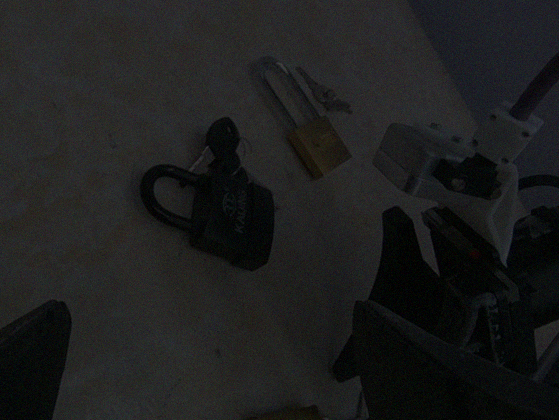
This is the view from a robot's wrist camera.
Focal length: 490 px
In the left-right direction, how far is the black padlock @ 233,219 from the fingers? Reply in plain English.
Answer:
0.5 inches to the right to line up with the black padlock @ 233,219.
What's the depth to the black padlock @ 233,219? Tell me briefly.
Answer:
Approximately 11.9 inches.
